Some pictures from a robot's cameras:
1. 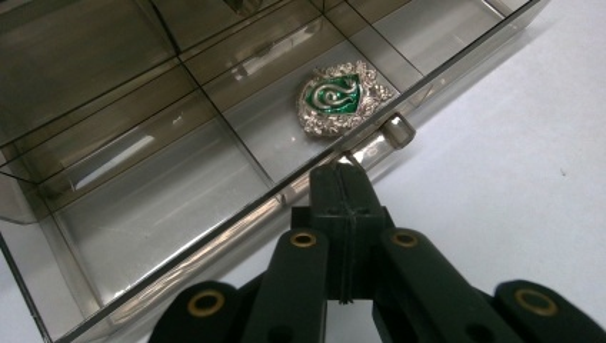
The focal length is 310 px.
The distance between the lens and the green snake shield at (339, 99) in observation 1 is 5.4 inches.
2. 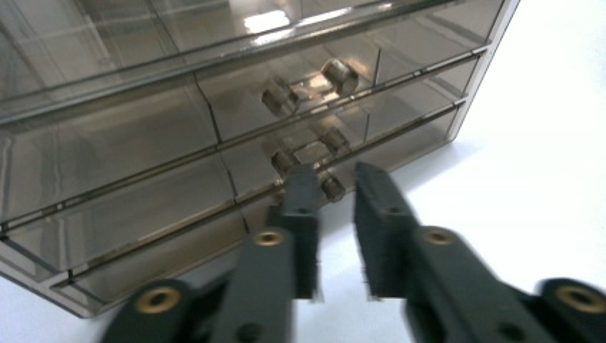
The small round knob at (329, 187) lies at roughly 6.5 inches from the camera.
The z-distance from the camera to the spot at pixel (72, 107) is 3.2 inches.
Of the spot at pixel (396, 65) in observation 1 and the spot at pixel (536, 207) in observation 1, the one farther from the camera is the spot at pixel (396, 65) in observation 1.
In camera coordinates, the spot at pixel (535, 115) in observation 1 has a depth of 5.4 inches.
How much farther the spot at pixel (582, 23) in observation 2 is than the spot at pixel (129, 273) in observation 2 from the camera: 7.6 inches.
